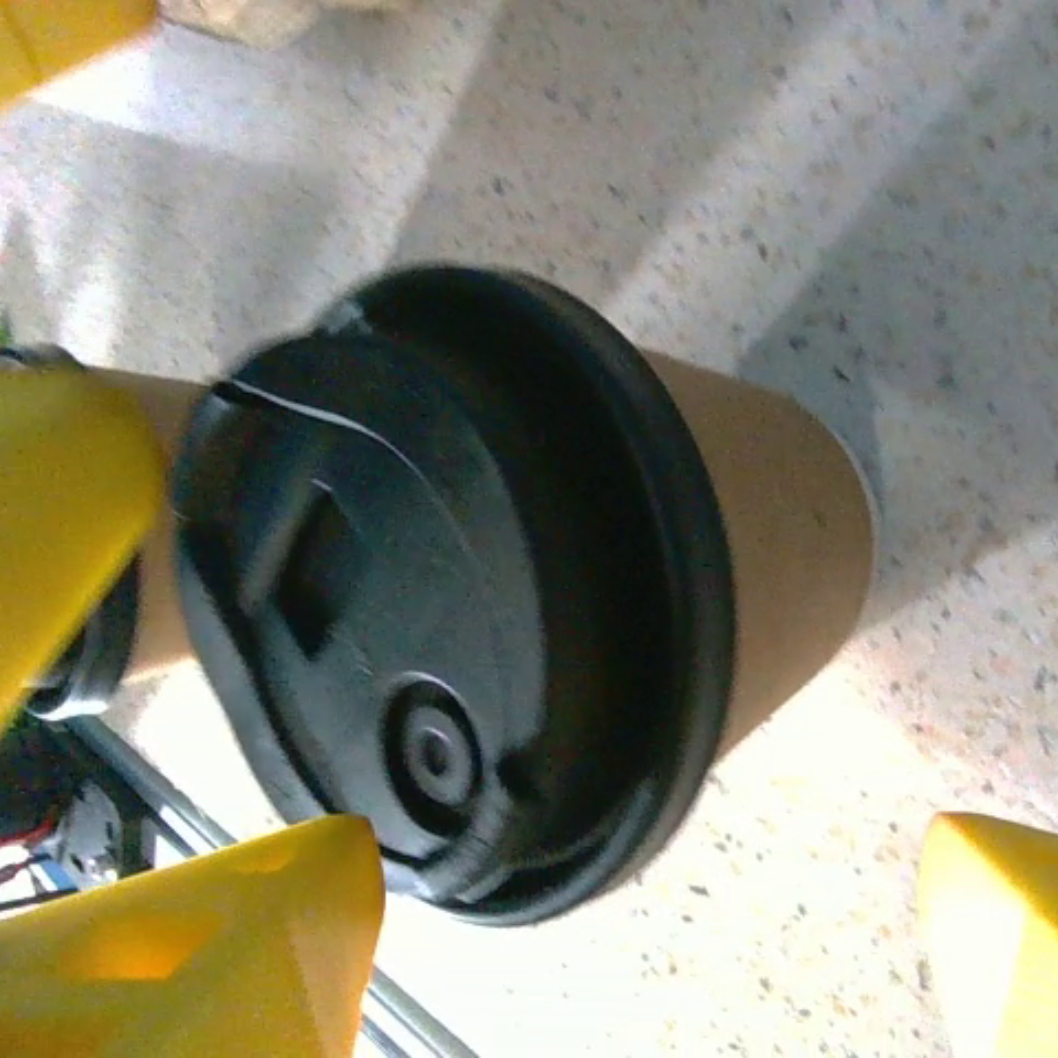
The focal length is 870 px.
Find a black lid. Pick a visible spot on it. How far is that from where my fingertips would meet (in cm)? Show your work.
Where the fingertips would meet: at (648, 858), depth ≈ 9.3 cm
Black lid: at (452, 563), depth ≈ 9.2 cm
Forward = object depth - fingertip depth = 9.2 - 9.3 = -0.1 cm
Right of the fingertips ≈ -2.1 cm
Down from the fingertips ≈ -3.2 cm
Straight-line distance = √(forward² + right² + down²) = √((-0.1)² + (-2.1)² + (-3.2)²) = 3.8 cm
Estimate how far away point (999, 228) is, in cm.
15.3
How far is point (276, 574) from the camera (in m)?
0.11
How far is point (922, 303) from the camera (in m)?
0.16
